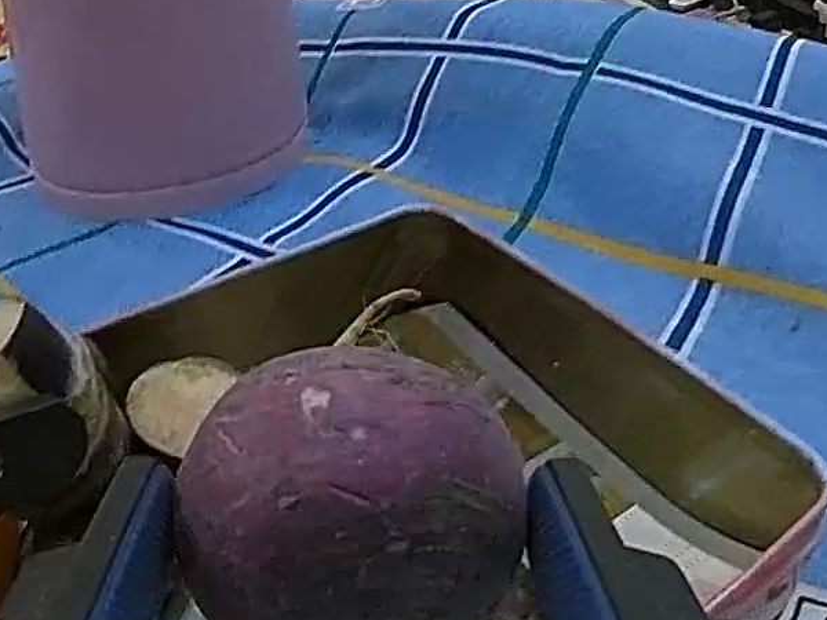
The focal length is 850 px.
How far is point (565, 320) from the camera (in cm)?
21.7
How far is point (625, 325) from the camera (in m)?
0.196
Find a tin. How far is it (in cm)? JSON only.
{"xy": [736, 452], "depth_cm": 17.4}
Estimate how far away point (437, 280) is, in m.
0.262
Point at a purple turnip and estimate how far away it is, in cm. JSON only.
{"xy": [349, 515], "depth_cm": 10.0}
